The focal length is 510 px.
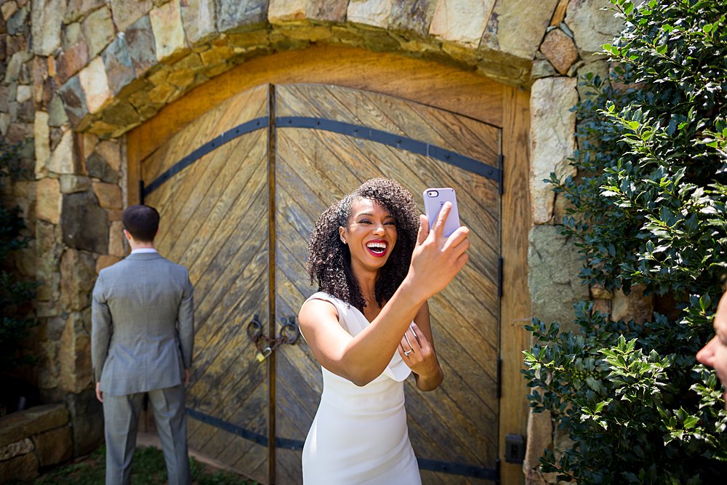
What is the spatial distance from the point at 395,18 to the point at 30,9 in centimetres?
314

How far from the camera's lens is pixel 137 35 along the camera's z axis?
10.7ft

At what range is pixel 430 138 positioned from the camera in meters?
2.70

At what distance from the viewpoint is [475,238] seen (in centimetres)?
261

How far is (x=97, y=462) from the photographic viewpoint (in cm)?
356

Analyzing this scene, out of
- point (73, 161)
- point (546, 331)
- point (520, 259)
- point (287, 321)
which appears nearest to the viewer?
point (546, 331)

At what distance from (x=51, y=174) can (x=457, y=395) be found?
3.19m

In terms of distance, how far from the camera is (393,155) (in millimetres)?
2768

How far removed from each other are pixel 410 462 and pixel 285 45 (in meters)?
2.40

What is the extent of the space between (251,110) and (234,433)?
2085mm

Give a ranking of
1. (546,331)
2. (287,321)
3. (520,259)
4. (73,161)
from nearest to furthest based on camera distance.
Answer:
1. (546,331)
2. (520,259)
3. (287,321)
4. (73,161)

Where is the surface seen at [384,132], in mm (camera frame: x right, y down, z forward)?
(113, -600, 2791)

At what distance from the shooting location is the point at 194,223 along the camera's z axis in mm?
3520

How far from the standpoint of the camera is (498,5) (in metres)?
2.24

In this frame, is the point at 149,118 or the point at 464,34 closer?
the point at 464,34

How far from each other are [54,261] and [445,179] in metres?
2.84

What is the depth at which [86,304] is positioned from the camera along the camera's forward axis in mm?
3691

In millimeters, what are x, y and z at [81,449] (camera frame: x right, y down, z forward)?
(-2008, 1472, 3641)

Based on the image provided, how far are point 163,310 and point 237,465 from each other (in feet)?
4.07

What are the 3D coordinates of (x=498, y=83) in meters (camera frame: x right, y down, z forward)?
(0.68, -0.80, 2.58)

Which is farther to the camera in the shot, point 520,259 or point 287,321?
point 287,321

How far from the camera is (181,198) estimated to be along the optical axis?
3.60 metres

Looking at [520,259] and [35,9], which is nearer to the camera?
[520,259]
